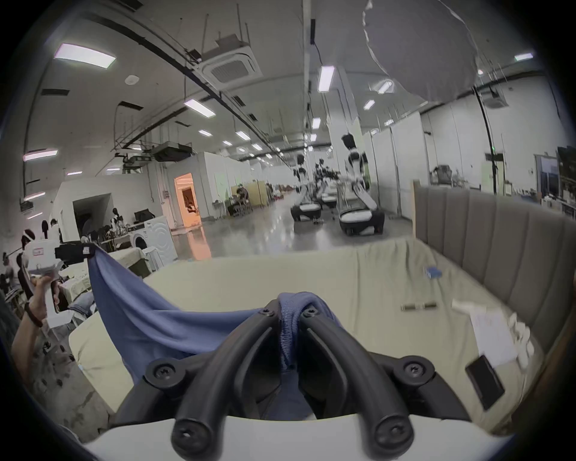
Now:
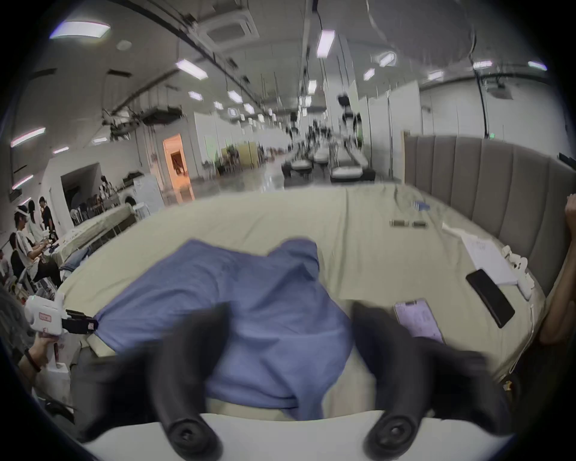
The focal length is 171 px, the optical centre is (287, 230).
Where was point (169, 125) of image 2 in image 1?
[180, 162]
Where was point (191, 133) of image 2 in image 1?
[202, 171]
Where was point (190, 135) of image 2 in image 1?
[200, 173]
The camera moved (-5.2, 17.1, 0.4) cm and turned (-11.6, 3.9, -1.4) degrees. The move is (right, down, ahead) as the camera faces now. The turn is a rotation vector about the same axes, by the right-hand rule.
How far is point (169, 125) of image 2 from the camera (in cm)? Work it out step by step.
Match in image 1: (180, 162)
Lens distortion: too large to triangulate
Depth by eye: about 533.5 cm
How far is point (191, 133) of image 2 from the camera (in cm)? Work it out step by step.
Match in image 1: (202, 171)
Lens distortion: too large to triangulate
Depth by eye: about 565.1 cm
